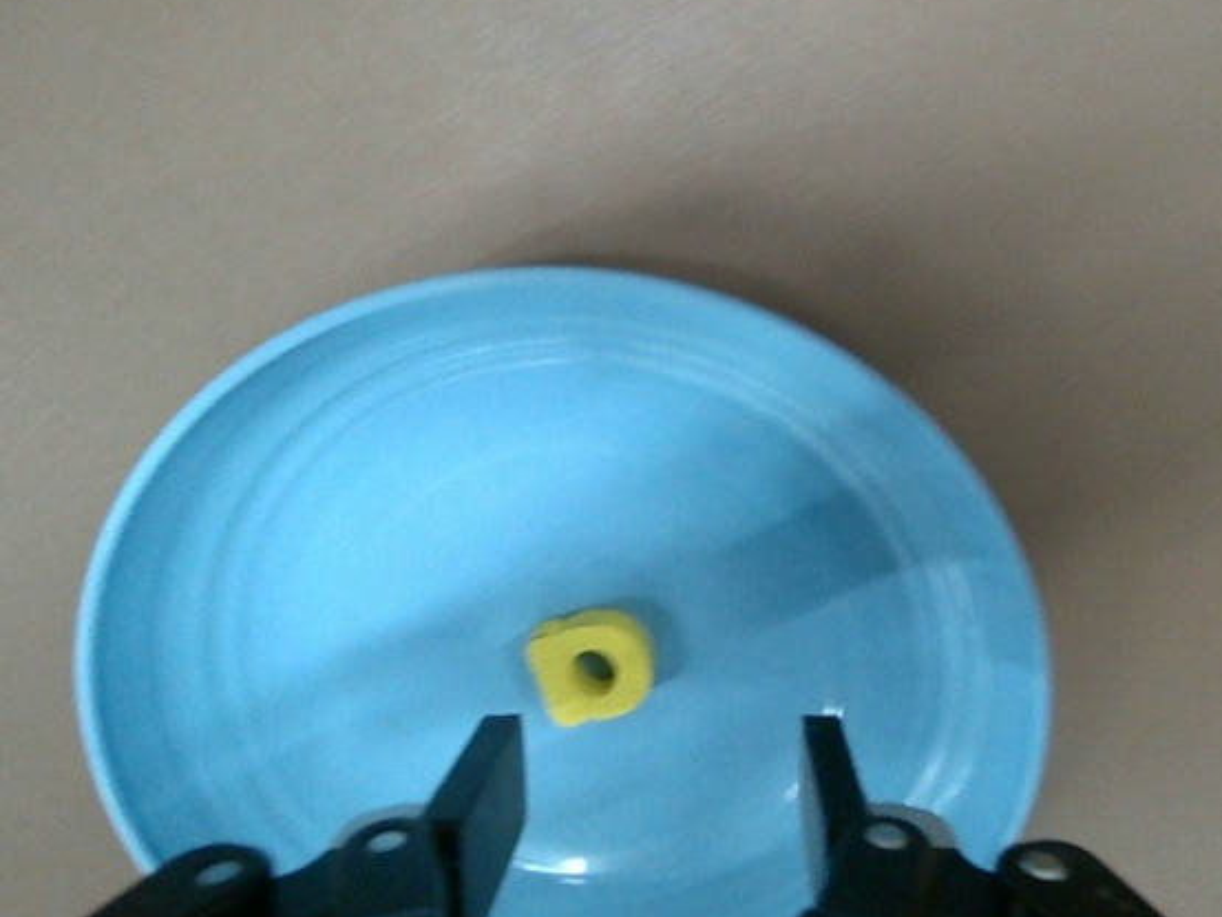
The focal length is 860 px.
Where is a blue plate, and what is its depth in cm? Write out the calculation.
Pixel: (288, 471)
Opposite edges: (78, 612), (1041, 612)
Size in pixels = 1041 − 78 = 963 px
Real size ≈ 18.4 cm
Distance = focal length × real size / size in pixels = 860 × 18.4 / 963 = 16.4 cm
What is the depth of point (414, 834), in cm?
11.5
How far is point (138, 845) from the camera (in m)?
0.177
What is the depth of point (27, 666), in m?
0.194
